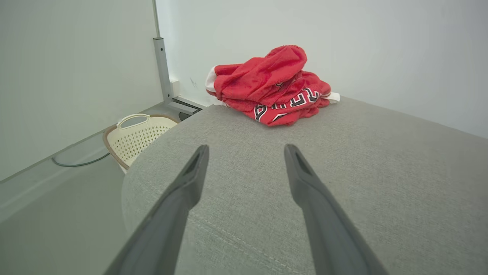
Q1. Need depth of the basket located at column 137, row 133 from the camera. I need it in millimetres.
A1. 714 millimetres

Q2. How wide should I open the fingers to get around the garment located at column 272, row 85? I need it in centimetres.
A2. 13 centimetres

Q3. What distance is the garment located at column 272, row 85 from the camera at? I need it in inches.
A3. 13 inches

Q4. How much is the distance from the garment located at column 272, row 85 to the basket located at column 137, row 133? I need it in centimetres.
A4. 61 centimetres

